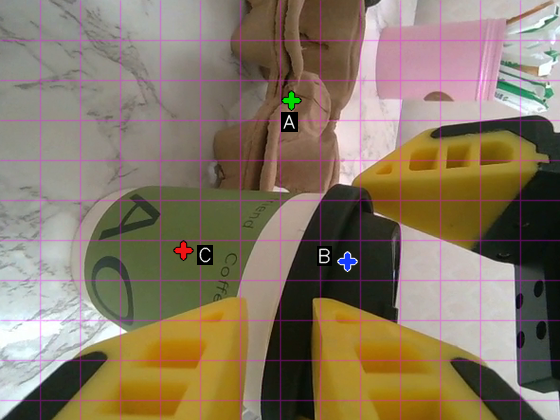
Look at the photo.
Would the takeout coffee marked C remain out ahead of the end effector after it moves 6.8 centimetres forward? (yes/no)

no

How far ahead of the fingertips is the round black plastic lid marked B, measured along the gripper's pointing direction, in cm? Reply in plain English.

Approx. 1.1 centimetres.

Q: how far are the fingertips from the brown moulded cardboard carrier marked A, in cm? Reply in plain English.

My estimate: 13.6 centimetres.

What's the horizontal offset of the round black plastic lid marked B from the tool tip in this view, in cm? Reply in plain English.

That's 1.8 centimetres right.

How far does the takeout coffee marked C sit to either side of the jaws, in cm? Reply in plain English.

Should be 3.1 centimetres left.

